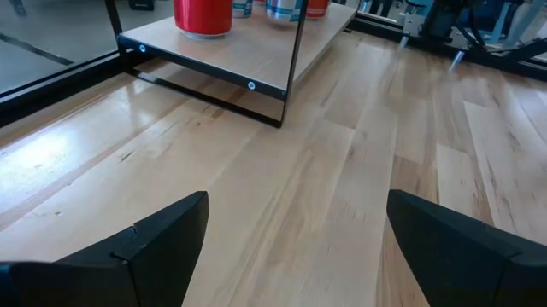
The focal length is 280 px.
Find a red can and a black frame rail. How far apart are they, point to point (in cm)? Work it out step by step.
Red can: pixel (202, 15), depth ≈ 29.8 cm
Black frame rail: pixel (128, 43), depth ≈ 29.6 cm
Gap across the image ≈ 8.5 cm
Depth gap = 29.8 − 29.6 = 0.2 cm
Total distance = √(gap across the image² + depth gap²) = √(8.5² + 0.2²) = 8.5 cm
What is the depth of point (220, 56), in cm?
29.0
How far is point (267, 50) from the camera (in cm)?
32.1
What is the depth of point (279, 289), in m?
0.166
